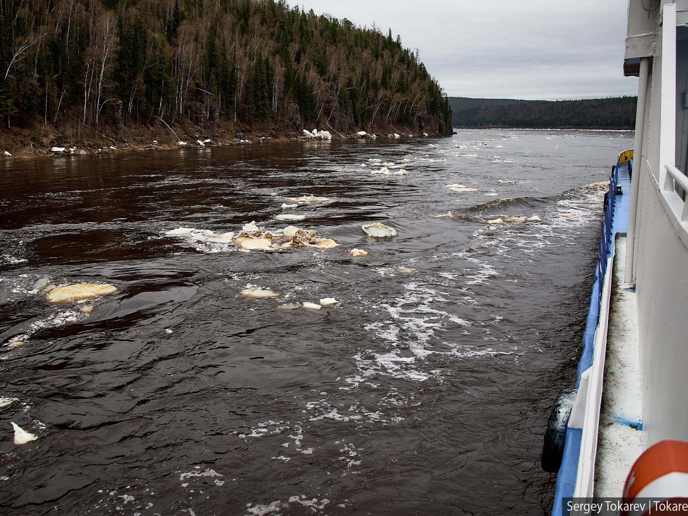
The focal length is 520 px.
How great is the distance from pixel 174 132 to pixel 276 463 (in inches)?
2079

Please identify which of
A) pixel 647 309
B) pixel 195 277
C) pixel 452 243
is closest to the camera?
pixel 647 309

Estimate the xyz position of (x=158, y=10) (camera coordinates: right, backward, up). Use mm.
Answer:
(-25380, -70553, 33847)

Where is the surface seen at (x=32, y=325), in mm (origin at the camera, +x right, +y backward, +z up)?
(-3892, -6427, -838)

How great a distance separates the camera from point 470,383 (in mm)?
5297

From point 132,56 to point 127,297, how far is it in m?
50.5

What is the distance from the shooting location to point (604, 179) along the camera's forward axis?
2560cm

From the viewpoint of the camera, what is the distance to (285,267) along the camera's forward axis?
29.8ft

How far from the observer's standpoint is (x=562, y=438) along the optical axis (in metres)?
3.61

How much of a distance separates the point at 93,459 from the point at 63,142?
130ft

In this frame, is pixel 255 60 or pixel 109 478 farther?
pixel 255 60

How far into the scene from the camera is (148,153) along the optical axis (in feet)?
128

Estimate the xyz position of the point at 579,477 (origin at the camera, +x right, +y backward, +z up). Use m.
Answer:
(1.13, -2.53, -1.05)

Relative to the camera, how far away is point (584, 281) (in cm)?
888

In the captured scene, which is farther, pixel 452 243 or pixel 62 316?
pixel 452 243

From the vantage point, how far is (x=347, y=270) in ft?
29.7

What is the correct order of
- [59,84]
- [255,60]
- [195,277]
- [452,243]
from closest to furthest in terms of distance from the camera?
[195,277] < [452,243] < [59,84] < [255,60]

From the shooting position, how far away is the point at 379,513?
11.8ft

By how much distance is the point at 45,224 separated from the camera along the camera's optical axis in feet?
40.8

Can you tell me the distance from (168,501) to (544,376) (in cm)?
384

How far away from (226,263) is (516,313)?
500 cm

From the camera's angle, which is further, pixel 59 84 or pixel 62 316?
pixel 59 84

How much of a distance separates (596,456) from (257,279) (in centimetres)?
624
